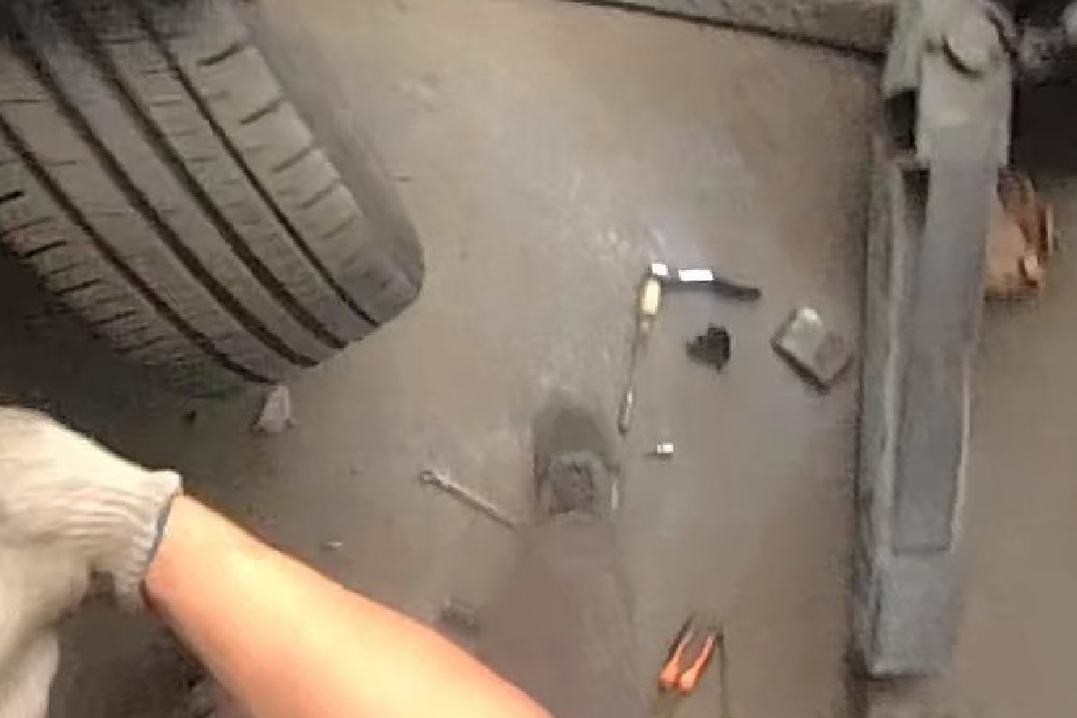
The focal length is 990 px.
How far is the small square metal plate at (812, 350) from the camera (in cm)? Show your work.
Edges: (783, 319), (845, 376)
Physical size ~ 10.7 cm
Apparent size = sqrt((845 - 783)**2 + (376 - 319)**2) = 84 px
Depth = focal length * physical size / apparent size = 990 * 10.7 / 84 = 126.1 cm
